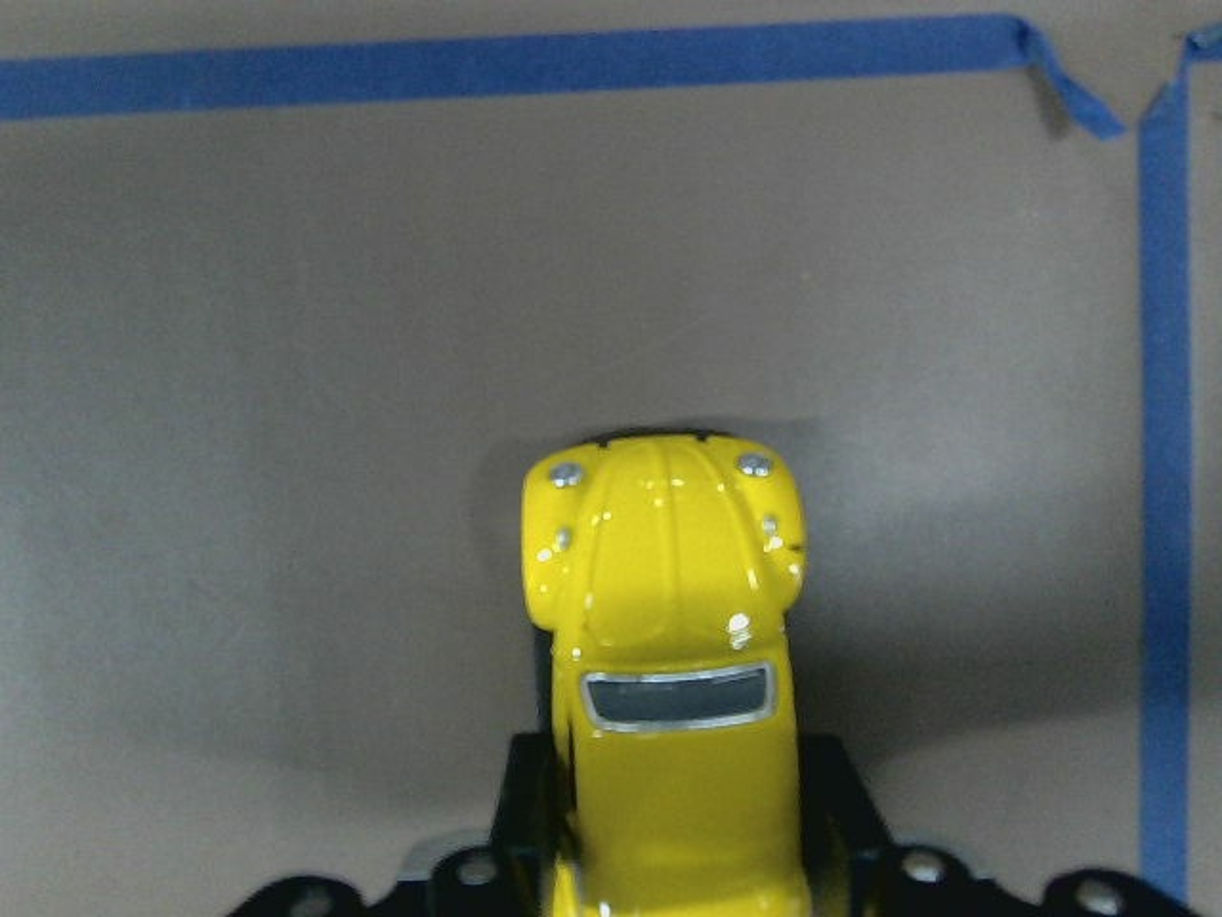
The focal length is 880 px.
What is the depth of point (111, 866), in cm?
16.9
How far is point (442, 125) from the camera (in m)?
0.159
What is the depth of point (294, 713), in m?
0.169
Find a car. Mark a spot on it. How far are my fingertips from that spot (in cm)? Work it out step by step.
Where the fingertips would meet: at (684, 779), depth ≈ 16.0 cm
Car: at (663, 539), depth ≈ 14.1 cm
Ahead = object depth − fingertip depth = 14.1 − 16.0 = -1.9 cm
Right of the fingertips ≈ -0.5 cm
Down from the fingertips ≈ -4.5 cm
Total distance = √(ahead² + right² + down²) = √((-1.9)² + (-0.5)² + (-4.5)²) = 4.9 cm
